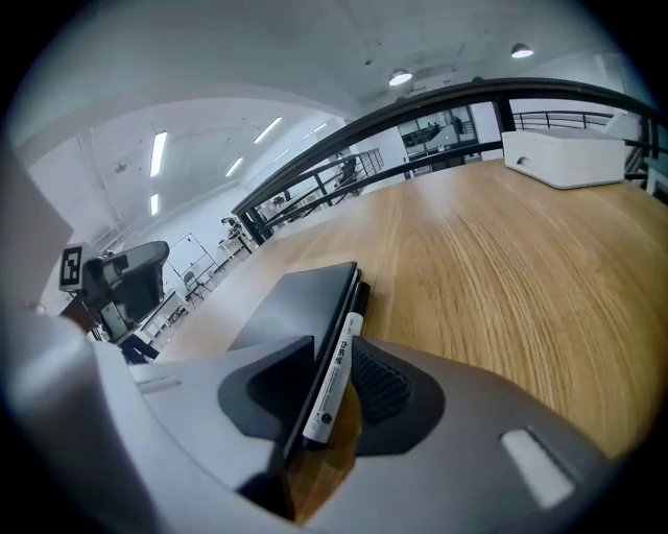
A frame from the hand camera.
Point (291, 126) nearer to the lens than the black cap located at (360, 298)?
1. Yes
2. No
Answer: 2
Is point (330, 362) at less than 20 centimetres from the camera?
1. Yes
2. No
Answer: 1
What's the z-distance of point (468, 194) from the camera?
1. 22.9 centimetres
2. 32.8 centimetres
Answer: 1
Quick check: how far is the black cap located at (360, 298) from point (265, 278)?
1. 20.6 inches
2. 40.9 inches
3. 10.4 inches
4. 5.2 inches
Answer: 3
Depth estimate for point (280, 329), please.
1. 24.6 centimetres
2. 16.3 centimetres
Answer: 2
